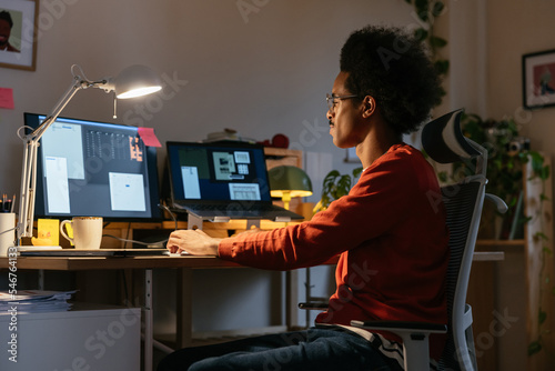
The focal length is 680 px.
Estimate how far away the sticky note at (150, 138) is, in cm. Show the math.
Opposite edges: (137, 128), (161, 147)
Real span ≈ 10.9 cm
Span in the image = √((161 - 137)² + (147 - 128)²) = 31 px
Depth = focal length · real span / span in the image = 680 · 10.9 / 31 = 239.1 cm
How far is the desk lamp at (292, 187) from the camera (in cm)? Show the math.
Opposite edges: (269, 187), (312, 187)
Real span ≈ 17.5 cm
Span in the image = 312 - 269 = 43 px
Depth = focal length · real span / span in the image = 680 · 17.5 / 43 = 276.7 cm
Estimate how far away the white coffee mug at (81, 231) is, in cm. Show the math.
Opposite edges: (60, 233), (102, 233)
Real span ≈ 11.8 cm
Span in the image = 102 - 60 = 42 px
Depth = focal length · real span / span in the image = 680 · 11.8 / 42 = 191.0 cm
